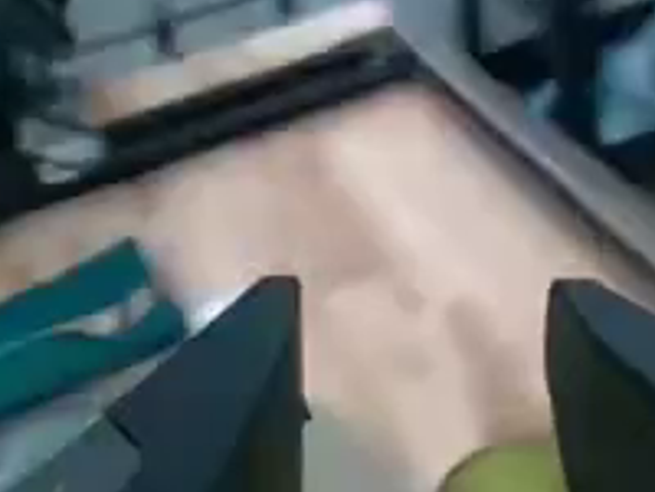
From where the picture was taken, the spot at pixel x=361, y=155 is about 83.8 cm away.
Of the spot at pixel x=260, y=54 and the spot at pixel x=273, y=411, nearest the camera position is the spot at pixel x=273, y=411.
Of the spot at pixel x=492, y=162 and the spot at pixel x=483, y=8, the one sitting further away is the spot at pixel x=483, y=8.
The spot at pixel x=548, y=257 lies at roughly 70.9 cm from the camera.
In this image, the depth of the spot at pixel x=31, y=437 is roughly 65.8 cm.
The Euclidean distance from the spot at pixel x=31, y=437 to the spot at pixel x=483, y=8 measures 160.2 cm.
